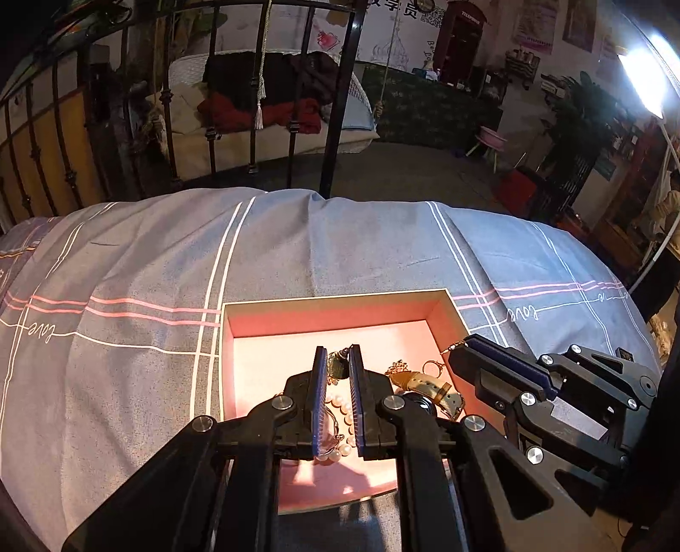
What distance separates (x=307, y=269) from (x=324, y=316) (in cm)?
7.5

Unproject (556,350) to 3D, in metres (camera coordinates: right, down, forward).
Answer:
(0.279, 0.082, 0.242)

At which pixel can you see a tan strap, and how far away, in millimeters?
(429, 389), 162 millimeters

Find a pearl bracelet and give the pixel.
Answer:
[340,408]

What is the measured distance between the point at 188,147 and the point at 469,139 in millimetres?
2775

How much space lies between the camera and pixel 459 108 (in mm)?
2036

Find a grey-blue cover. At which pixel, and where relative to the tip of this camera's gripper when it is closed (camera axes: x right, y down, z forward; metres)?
(149, 263), offset (-0.202, -0.058, 0.094)

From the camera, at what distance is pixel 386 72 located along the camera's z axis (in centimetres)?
161.6

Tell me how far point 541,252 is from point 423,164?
183.4 cm

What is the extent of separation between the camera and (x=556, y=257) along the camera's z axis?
1.342 ft

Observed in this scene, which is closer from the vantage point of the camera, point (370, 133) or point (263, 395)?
point (263, 395)

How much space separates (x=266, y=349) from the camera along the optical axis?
8.54 inches

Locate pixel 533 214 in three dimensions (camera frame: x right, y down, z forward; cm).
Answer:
(153.2, -56.4, 158.8)

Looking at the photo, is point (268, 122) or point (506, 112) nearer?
point (268, 122)

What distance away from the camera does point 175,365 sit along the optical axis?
0.603 feet

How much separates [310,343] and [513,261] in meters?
0.351

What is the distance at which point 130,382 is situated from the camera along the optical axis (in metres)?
0.155

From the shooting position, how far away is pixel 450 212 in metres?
0.413

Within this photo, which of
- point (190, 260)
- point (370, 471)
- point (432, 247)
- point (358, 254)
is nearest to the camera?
point (370, 471)

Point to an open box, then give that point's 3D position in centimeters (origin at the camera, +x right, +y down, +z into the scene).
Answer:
(336, 316), at (-0.3, 2.7, 22.6)

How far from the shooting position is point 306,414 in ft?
0.253
